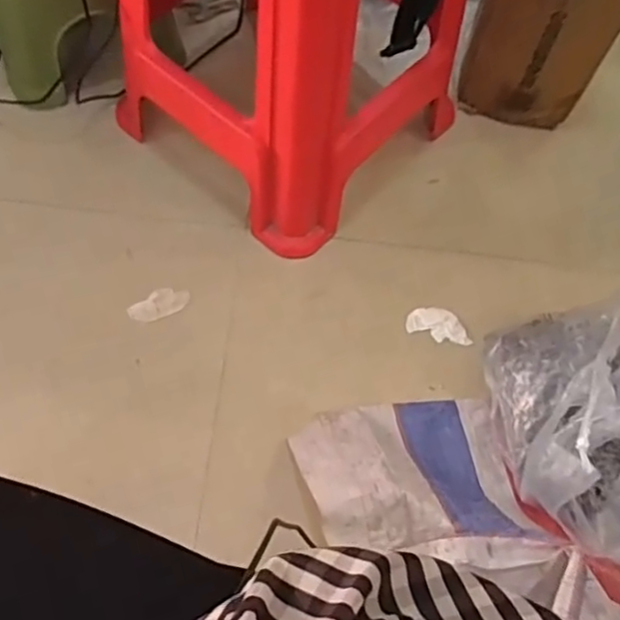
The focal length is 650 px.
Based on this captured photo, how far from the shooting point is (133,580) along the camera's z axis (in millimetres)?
402

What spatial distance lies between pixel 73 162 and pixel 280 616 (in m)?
0.91

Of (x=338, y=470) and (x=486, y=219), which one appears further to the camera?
(x=486, y=219)

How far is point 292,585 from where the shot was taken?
0.29 m

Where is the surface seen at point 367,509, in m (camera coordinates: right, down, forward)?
(0.063, 0.227, 0.713)

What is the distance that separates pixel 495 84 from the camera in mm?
1076

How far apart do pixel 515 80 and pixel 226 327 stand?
0.58 meters

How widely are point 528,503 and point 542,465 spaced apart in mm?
110

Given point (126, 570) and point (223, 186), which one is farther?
point (223, 186)

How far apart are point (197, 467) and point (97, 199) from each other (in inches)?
18.25

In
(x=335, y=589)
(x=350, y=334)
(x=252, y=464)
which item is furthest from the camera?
(x=350, y=334)

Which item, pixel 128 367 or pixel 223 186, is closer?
pixel 128 367

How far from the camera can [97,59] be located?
40.49 inches

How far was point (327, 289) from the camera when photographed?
3.010 ft

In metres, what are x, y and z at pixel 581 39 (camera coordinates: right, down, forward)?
(0.373, -0.369, 0.961)

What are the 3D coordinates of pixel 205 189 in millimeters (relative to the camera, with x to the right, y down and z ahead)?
(-162, -177, 998)

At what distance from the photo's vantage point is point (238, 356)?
0.88 metres

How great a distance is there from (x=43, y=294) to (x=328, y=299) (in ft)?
1.35

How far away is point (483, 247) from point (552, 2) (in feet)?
1.09

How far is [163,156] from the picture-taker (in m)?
1.03

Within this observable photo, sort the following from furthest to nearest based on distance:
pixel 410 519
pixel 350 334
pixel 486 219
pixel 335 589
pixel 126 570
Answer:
pixel 486 219 > pixel 350 334 > pixel 410 519 > pixel 126 570 > pixel 335 589

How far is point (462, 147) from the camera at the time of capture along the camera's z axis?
1.08 meters

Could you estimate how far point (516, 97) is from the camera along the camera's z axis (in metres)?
1.06
